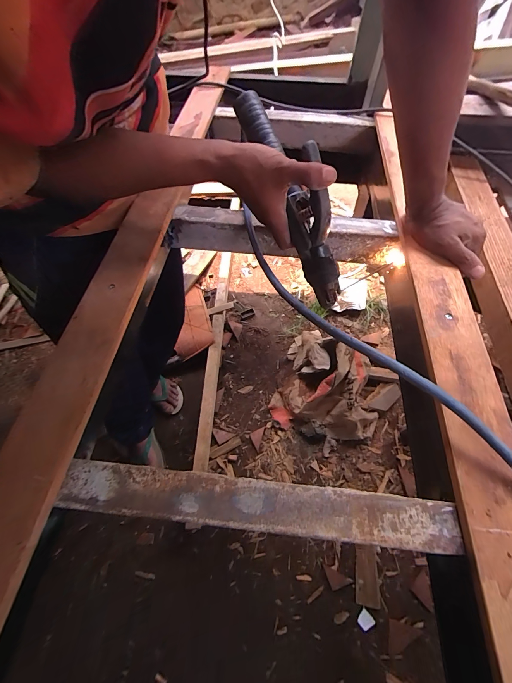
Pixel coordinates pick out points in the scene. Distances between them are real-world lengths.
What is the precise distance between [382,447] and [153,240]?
903 millimetres

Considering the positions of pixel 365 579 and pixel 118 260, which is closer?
pixel 118 260

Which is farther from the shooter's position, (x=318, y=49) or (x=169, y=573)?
(x=318, y=49)

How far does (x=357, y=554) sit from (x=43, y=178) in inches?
40.84

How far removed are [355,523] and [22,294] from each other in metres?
0.562

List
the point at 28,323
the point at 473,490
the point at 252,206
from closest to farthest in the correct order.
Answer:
the point at 473,490
the point at 252,206
the point at 28,323

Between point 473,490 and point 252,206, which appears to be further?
point 252,206

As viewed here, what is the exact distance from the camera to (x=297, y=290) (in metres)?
1.242

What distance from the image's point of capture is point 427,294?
36.5 centimetres

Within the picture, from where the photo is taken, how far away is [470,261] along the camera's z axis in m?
0.379

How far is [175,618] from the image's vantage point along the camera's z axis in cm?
75.5

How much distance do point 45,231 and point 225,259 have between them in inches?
34.14

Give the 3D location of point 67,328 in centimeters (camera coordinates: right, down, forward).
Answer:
(-21.0, -1.4, 32.7)

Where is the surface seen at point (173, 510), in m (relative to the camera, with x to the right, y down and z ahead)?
(-0.071, 0.144, 0.249)

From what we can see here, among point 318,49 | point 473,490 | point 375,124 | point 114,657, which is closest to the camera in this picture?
point 473,490

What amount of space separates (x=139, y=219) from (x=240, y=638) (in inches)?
38.31

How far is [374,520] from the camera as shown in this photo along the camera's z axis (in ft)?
0.820

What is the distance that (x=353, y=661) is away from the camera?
709 millimetres

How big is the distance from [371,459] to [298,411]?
27.2cm

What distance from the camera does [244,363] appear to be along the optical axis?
1113 mm

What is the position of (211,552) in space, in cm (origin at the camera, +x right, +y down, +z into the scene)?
(-12.6, 60.1, 83.1)

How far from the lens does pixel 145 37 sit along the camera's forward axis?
1.854 ft

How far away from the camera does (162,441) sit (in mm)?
954
